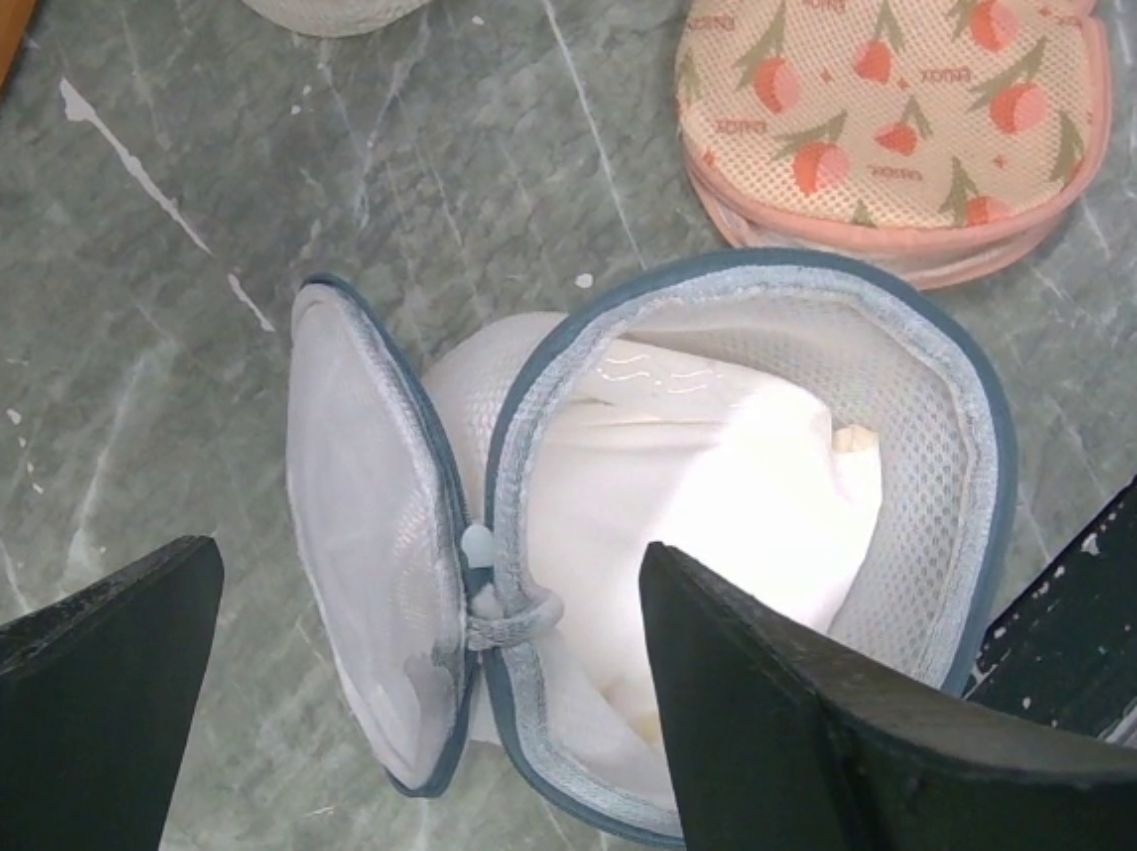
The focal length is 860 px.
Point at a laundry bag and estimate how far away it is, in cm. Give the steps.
Position in the image: (895, 96)
Endpoints: (681, 131), (1108, 131)
Size in the image = 1108 - 681 = 427 px
True size: about 18.4 cm
Distance = focal length * true size / size in the image = 860 * 18.4 / 427 = 37.1 cm
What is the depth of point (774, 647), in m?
0.096
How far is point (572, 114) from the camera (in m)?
0.382
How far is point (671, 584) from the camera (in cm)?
12.9
